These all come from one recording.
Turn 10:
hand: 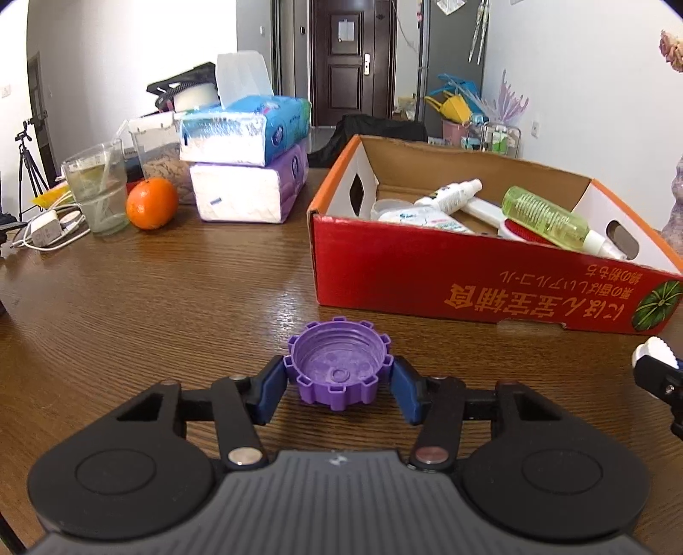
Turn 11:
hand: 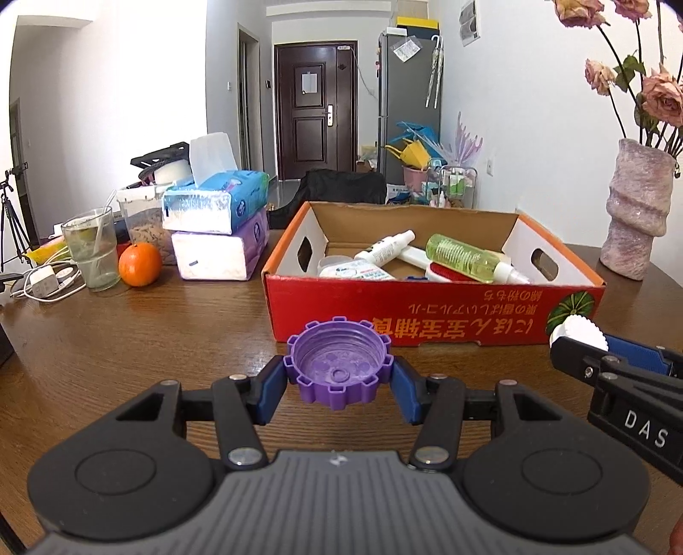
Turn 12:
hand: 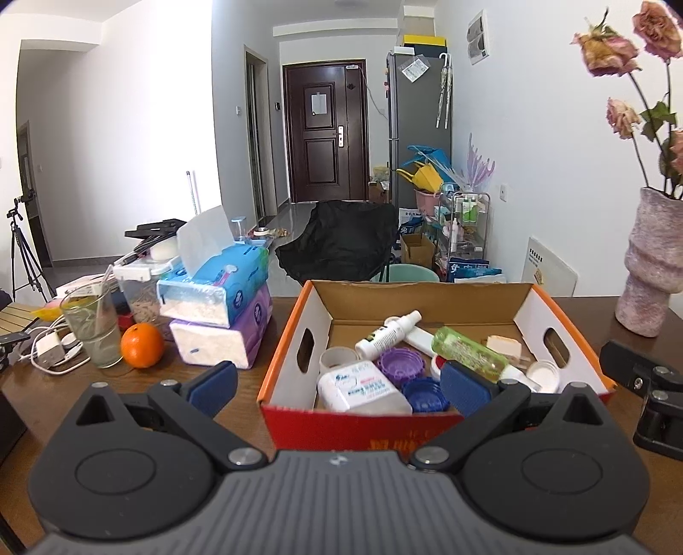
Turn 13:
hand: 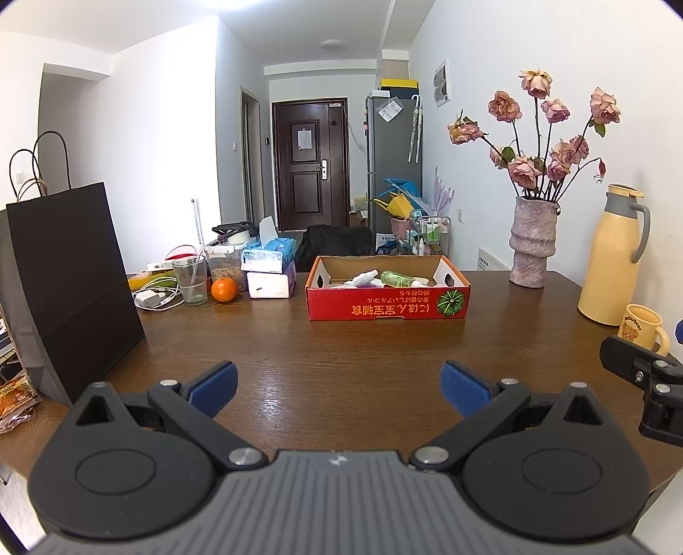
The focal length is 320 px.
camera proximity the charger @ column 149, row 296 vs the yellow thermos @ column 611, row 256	the yellow thermos
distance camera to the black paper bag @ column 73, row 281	37.5cm
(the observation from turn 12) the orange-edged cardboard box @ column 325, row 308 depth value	43.8cm
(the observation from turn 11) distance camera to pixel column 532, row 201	115.5cm
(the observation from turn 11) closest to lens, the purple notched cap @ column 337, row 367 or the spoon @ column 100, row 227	the purple notched cap
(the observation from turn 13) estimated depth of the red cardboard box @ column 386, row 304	60.5cm
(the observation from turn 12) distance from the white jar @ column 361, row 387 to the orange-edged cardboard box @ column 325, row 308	17.5cm
